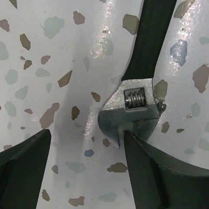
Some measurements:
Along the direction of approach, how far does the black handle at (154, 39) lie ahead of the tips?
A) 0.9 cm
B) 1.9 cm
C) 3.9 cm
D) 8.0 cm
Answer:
C
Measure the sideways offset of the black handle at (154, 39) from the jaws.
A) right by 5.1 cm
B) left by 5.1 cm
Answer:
A
